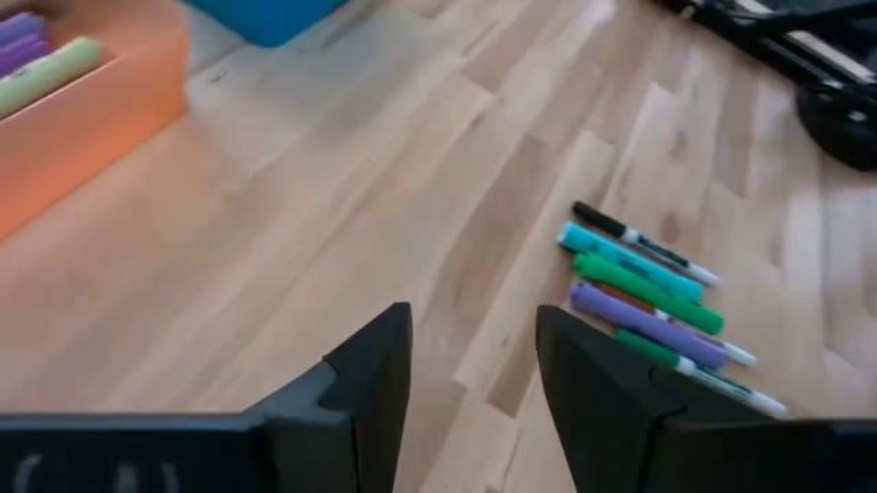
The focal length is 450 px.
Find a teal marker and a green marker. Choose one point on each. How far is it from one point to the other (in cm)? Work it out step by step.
Teal marker: pixel (577, 238), depth ≈ 33.2 cm
Green marker: pixel (595, 269), depth ≈ 32.5 cm
Offset across the image ≈ 2.5 cm
Depth offset = 33.2 - 32.5 = 0.7 cm
Straight-line distance = sqrt(offset across the image^2 + depth offset^2) = sqrt(2.5^2 + 0.7^2) = 2.6 cm
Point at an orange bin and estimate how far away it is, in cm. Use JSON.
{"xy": [65, 137], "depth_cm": 22.7}
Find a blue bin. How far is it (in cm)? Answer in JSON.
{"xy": [261, 29], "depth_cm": 33.6}
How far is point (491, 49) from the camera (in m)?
0.440
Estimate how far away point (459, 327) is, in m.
0.284
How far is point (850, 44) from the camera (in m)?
0.632
